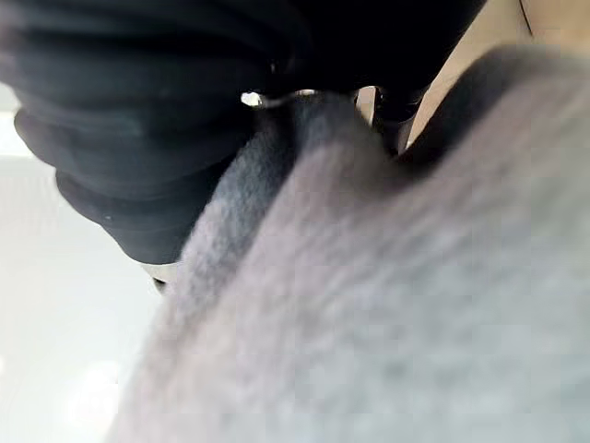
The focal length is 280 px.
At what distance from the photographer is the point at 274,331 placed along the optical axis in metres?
0.062

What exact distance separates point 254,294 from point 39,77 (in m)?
0.072

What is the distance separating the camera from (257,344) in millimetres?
61

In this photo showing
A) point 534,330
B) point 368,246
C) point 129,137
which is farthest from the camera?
point 129,137

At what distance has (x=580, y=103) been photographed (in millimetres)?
36

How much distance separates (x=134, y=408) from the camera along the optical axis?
64 mm

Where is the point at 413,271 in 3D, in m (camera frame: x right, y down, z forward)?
(0.027, 0.008, 0.060)

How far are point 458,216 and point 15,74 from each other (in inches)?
4.55

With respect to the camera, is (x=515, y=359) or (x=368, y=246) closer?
(x=515, y=359)

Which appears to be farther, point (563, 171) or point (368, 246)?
point (368, 246)

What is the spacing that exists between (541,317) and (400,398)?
3.2 cm

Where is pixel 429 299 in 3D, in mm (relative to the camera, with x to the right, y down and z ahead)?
(31, 15, 61)

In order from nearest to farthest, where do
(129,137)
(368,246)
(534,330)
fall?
1. (534,330)
2. (368,246)
3. (129,137)

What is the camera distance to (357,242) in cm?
5.6

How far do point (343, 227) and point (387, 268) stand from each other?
0.014 metres

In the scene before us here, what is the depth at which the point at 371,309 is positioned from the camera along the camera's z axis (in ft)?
0.210

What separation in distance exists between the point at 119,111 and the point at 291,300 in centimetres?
6.1

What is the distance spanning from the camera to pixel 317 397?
0.061 meters

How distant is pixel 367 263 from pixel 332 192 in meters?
0.018

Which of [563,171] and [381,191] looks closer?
[563,171]

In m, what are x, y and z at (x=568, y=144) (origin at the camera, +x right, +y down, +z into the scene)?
(0.036, -0.011, 0.035)

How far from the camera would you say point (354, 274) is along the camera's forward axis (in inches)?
2.45

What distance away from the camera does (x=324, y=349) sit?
0.070 meters
